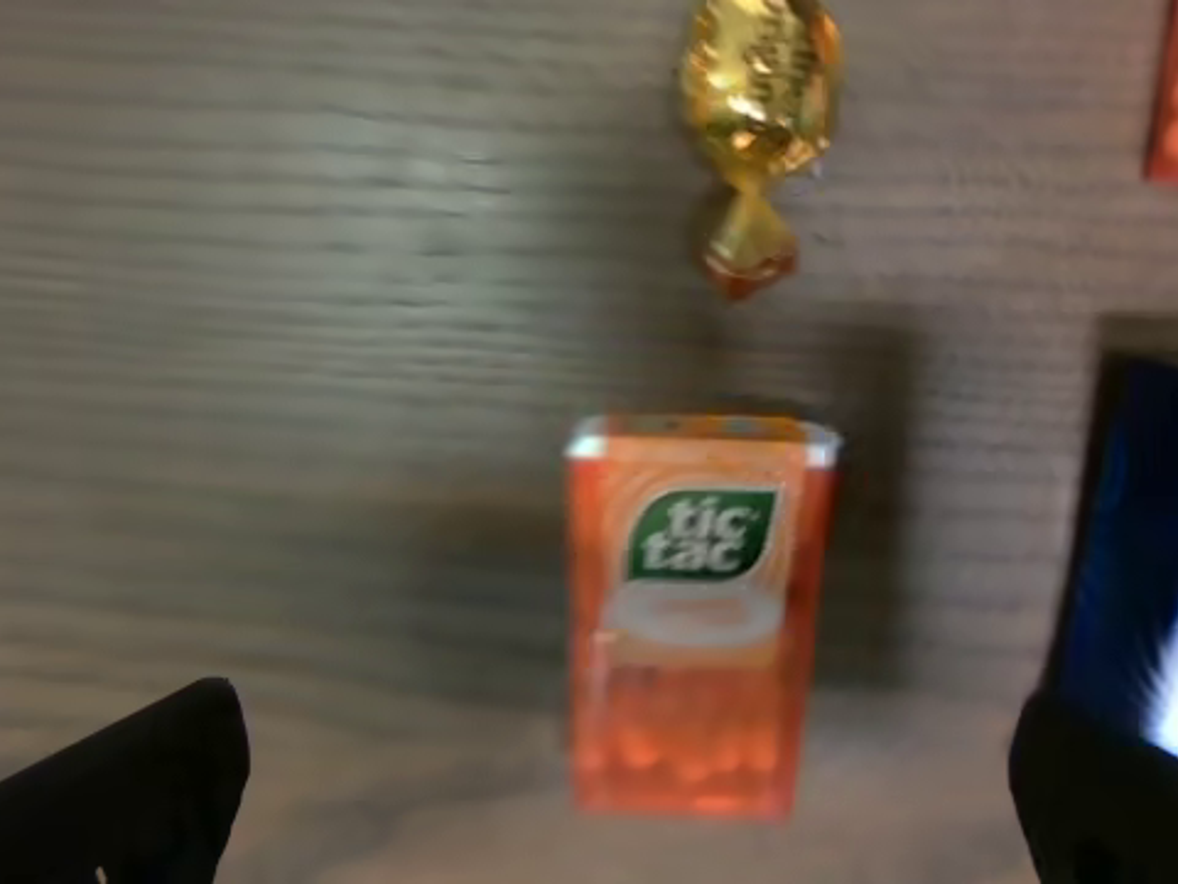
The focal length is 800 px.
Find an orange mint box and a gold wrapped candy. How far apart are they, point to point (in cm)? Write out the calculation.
Orange mint box: pixel (698, 612), depth ≈ 11.1 cm
Gold wrapped candy: pixel (757, 124), depth ≈ 10.3 cm
Difference in the image plane ≈ 6.5 cm
Depth difference = 11.1 − 10.3 = 0.8 cm
Straight-line distance = √(difference in the image plane² + depth difference²) = √(6.5² + 0.8²) = 6.5 cm
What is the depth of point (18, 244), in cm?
12.0
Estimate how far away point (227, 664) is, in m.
0.136
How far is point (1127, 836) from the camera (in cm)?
7.0
